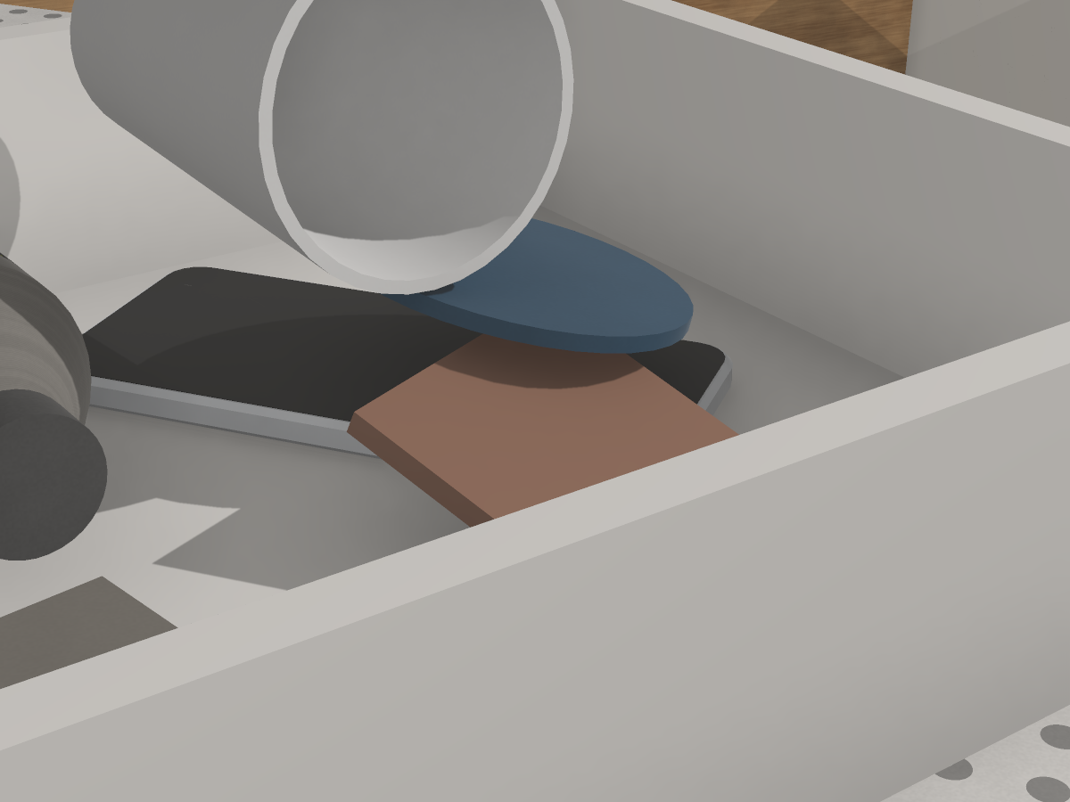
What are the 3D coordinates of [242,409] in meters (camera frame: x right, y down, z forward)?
(-0.068, 0.002, 0.447)

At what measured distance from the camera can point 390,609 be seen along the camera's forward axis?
0.25 metres

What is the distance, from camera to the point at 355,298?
0.51 metres

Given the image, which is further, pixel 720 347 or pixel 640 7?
pixel 640 7

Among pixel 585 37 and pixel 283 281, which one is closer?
pixel 283 281

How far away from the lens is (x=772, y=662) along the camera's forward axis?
30.1 centimetres

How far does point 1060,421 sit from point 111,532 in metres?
0.20

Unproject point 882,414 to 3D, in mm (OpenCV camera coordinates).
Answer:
(55, 2, 302)

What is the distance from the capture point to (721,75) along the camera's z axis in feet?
1.69

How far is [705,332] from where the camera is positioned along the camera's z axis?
1.672ft

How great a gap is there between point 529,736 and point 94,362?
22.9cm

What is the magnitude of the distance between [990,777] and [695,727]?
7.5 centimetres

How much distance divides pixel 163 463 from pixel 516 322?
0.300ft

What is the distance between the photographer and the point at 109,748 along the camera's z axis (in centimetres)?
22.8

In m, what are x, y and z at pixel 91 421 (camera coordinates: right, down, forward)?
(-0.105, 0.005, 0.456)

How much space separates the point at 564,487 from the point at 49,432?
4.08 inches

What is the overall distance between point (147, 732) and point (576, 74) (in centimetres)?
36.6

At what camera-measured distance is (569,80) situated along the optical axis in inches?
16.32

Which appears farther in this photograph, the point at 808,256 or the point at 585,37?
the point at 585,37

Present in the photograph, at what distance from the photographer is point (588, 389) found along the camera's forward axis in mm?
421

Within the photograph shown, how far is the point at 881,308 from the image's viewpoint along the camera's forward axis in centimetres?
48.7
